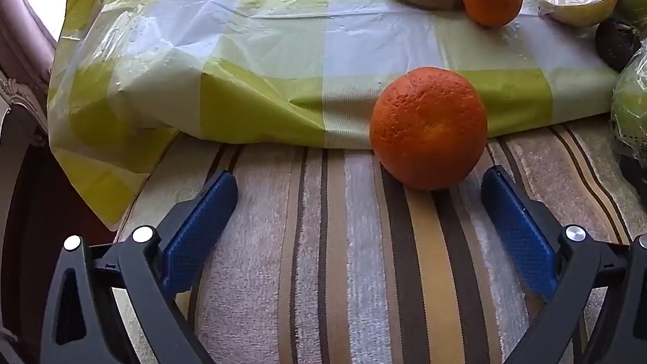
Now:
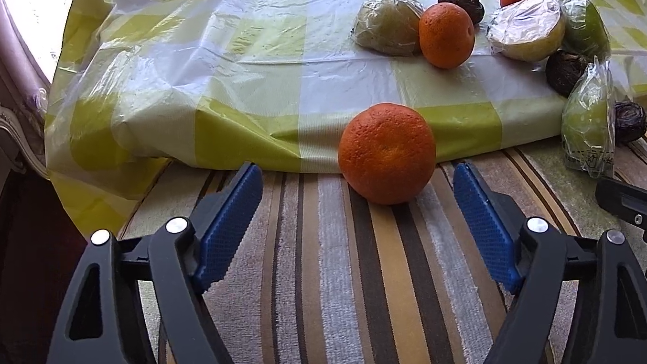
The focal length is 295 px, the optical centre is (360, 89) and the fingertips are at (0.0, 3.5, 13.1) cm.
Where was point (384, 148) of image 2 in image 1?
[427, 124]
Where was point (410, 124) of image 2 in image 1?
[459, 95]
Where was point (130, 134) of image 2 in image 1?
[128, 104]
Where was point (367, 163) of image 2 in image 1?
[405, 142]
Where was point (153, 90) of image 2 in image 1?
[153, 52]
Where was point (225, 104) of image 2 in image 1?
[237, 64]
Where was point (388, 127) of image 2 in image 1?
[433, 98]
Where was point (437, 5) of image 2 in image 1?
out of view
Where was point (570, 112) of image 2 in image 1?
[624, 90]
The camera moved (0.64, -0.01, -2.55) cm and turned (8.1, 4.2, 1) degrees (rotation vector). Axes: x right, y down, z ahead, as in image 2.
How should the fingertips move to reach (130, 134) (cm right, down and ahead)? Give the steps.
Same point in image 1: (128, 104)
Lens distortion: significant, but it mostly cancels in the depth
Corrected for the turn = (128, 104) rotated by (-8.1, -4.2, -1) degrees = (86, 153)
Disparity in x = 86 - 130 = -44 px
Pixels from centre = 86 - 360 = -274 px
Depth = (focal length · move right - pixels from centre · move ahead) / disparity = (295 · 0.64 - (-274) · (-2.55)) / (-44) = (188.8 - 698.7) / (-44) = -509.9 / (-44) = 11.6 cm
Right of the camera ≈ -11.8 cm
Down from the camera ≈ 2.3 cm
From the fingertips = (right, down, depth) - fingertips = (-11.8, 2.3, 11.6) - (0.0, 3.5, 13.1) = (-11.8, -1.2, -1.5) cm
Would the fingertips close on that exact spot? no
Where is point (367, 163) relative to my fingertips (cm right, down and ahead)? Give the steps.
Same point in image 1: (405, 142)
Lens distortion: small
Corrected for the turn = (405, 142) rotated by (-8.1, -4.2, -1) degrees = (386, 185)
Disparity in y = 185 - 163 = 22 px
Pixels from centre = 185 - 89 = 96 px
Depth = (focal length · move down - pixels from centre · move ahead) / disparity = (295 · (-0.01) - 96 · (-2.55)) / 22 = (-2.95 - (-244.8)) / 22 = 241.85 / 22 = 11.0 cm
Right of the camera = (x - centre x) · depth / focal length = (367 - 360) · 11.0 / 295 = 0.3 cm
Down from the camera = (y - centre y) · depth / focal length = (163 - 89) · 11.0 / 295 = 2.8 cm
From the fingertips = (right, down, depth) - fingertips = (0.3, 2.8, 11.0) - (0.0, 3.5, 13.1) = (0.3, -0.7, -2.1) cm
Would the fingertips close on that exact spot? maybe
